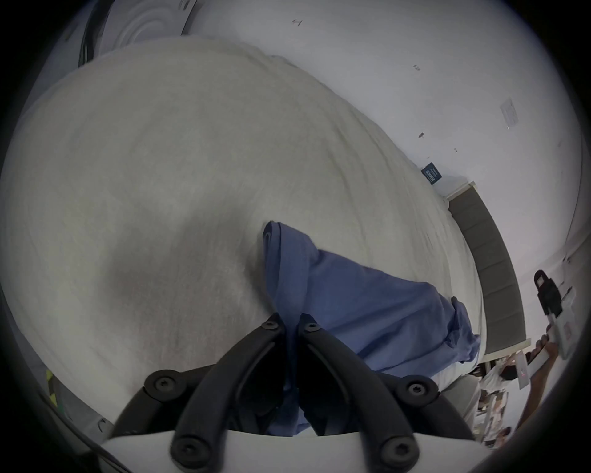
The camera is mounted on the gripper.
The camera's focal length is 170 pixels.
Let me know the depth of pixel column 363, row 185. Report lengths in cm. 26.6 cm.
Is pixel column 301, row 303 in excess of 20 cm from the lens? Write 1 for yes and 0 for no. 0
nearer the camera? pixel column 242, row 326 or pixel column 400, row 307 Pixel column 242, row 326.
depth of pixel column 418, row 203
Report lengths in cm. 45.3 cm.
Depth to pixel column 201, row 136, please. Report lengths in cm. 14.5 cm.
I'd like to know the distance between pixel column 363, row 185 and pixel column 201, row 136. Report lengths in cm. 24.1 cm.
Can you estimate how far pixel column 242, row 326 is from pixel column 418, row 203 in cm? 56.7 cm.
Could you estimate how far pixel column 214, row 356 is from the camera in cm? 8.7 cm.
